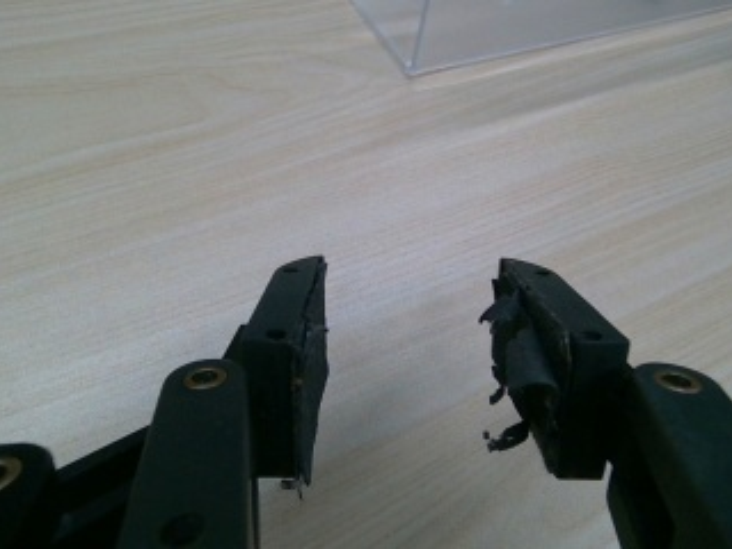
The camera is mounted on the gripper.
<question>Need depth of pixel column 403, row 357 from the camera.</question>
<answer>14.0 cm.</answer>
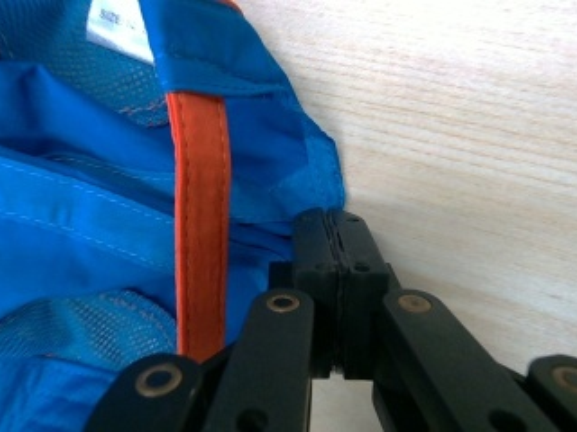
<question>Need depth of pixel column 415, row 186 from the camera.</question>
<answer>10.4 cm.</answer>
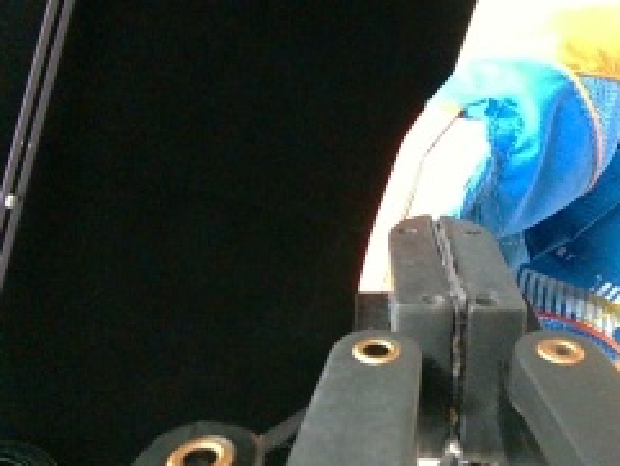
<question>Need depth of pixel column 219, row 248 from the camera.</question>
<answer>126.6 cm.</answer>
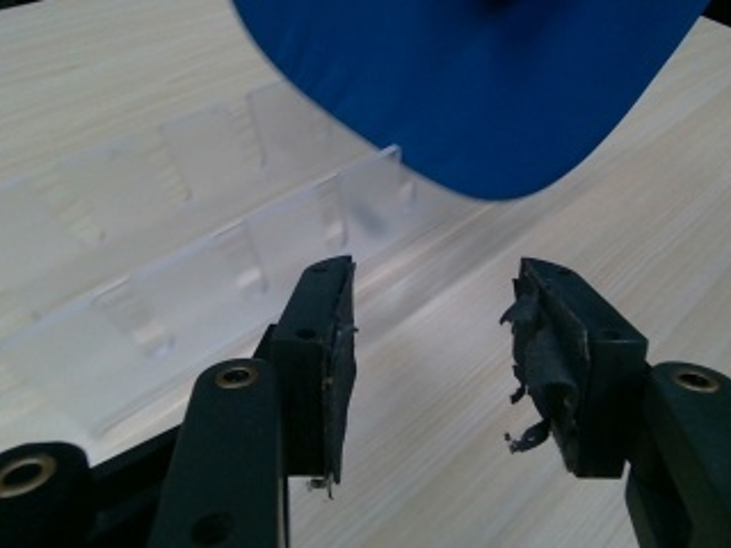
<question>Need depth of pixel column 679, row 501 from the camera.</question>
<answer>6.5 cm.</answer>
